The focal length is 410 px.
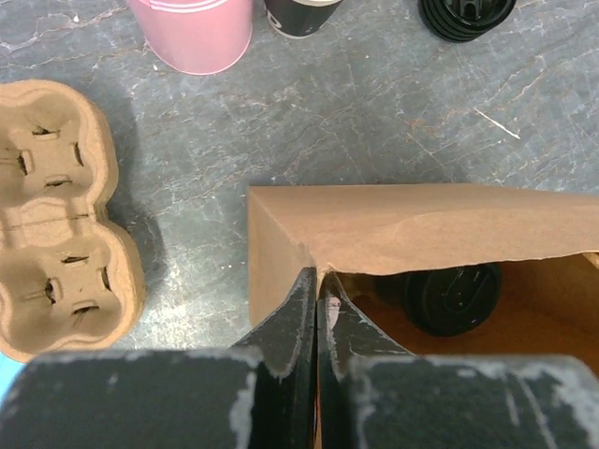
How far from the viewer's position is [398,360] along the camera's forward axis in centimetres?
3.3

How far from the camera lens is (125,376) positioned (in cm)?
3.3

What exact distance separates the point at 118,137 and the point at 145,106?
40 mm

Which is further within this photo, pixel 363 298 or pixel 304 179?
pixel 304 179

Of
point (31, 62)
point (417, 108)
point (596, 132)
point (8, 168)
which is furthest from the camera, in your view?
point (596, 132)

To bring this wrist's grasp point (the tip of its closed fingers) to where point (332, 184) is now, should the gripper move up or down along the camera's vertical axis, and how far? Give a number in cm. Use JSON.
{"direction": "up", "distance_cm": 6.1}

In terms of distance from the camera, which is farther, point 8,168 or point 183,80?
point 183,80

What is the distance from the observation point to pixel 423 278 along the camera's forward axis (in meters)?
0.304

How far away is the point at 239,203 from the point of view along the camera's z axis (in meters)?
0.420

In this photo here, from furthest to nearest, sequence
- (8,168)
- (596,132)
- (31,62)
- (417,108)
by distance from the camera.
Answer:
(596,132) > (417,108) > (31,62) > (8,168)

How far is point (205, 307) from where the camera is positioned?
419 mm

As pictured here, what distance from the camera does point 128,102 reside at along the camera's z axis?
39.8cm

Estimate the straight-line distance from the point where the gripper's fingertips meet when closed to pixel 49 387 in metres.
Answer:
0.119

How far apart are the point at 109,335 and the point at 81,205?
0.107 metres

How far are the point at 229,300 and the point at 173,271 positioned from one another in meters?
0.063

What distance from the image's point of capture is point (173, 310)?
0.414m

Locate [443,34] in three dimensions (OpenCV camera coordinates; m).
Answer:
(0.155, -0.206, 0.427)

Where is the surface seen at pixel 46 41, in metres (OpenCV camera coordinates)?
(-0.233, -0.169, 0.385)

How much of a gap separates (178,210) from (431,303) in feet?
0.842

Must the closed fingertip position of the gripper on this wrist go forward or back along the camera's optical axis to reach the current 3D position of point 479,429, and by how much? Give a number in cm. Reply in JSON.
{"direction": "back", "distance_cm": 12.0}

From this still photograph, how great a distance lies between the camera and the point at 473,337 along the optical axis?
0.307 meters

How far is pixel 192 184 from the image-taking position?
41.1cm

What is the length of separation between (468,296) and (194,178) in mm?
278

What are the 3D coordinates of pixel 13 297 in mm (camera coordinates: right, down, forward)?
(-220, 57, 323)

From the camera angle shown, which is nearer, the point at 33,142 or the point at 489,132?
the point at 33,142

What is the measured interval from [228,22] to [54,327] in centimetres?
28.5

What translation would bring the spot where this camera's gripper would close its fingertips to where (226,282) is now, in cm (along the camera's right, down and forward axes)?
(-8.2, 4.1, 27.2)
